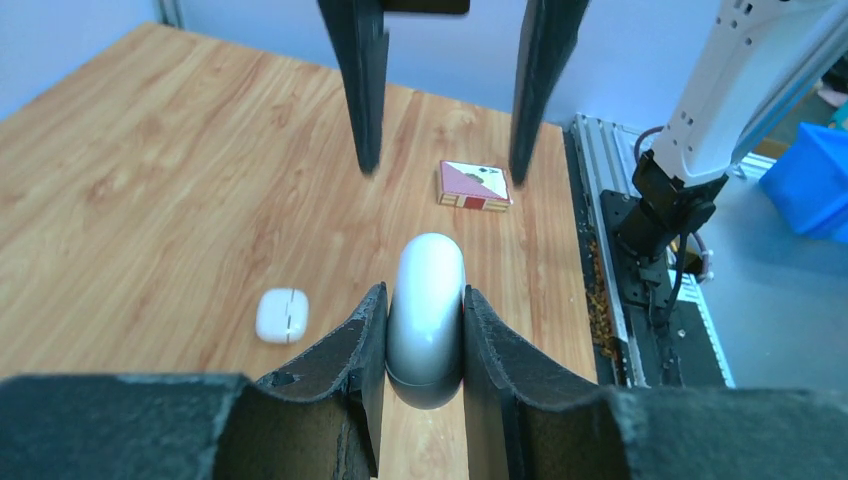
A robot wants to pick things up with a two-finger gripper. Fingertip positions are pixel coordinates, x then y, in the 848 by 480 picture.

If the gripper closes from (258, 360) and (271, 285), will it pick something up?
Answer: Yes

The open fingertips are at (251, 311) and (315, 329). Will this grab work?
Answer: Yes

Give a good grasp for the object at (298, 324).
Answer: [[246, 320], [318, 322]]

